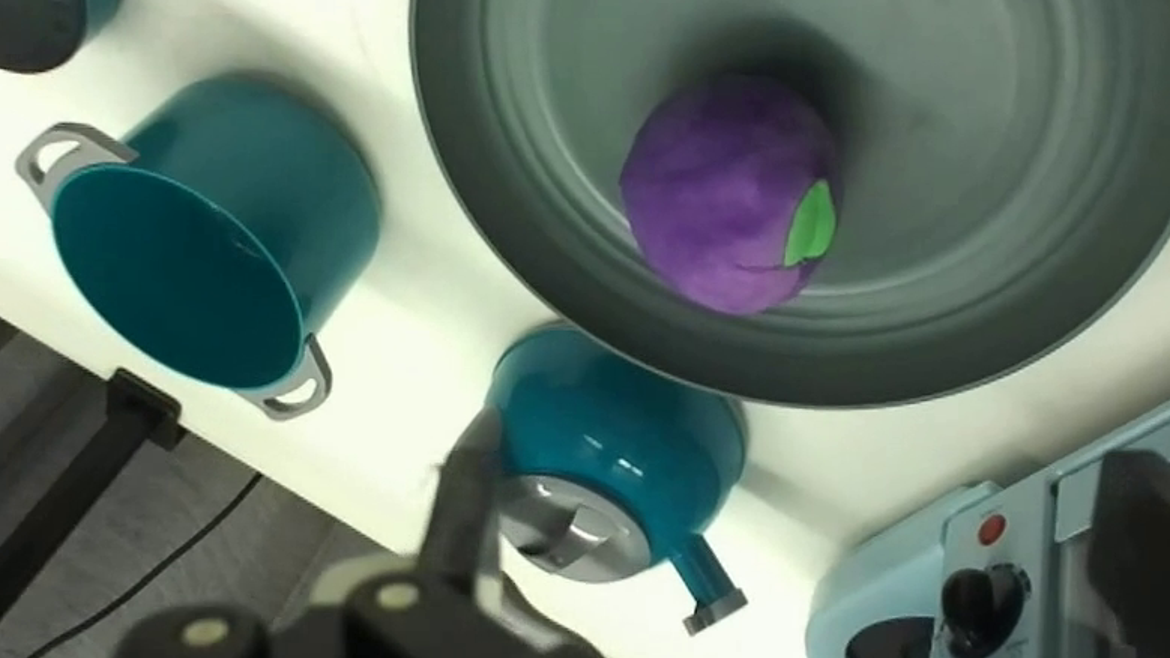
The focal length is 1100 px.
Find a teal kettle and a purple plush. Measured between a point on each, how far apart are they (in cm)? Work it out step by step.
Teal kettle: pixel (624, 442), depth ≈ 47.1 cm
Purple plush: pixel (730, 159), depth ≈ 33.5 cm
Difference across the image ≈ 10.2 cm
Depth difference = 47.1 − 33.5 = 13.6 cm
Distance = √(difference across the image² + depth difference²) = √(10.2² + 13.6²) = 17.0 cm
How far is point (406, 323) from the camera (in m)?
0.549
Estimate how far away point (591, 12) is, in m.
0.389
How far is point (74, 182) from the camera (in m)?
0.434
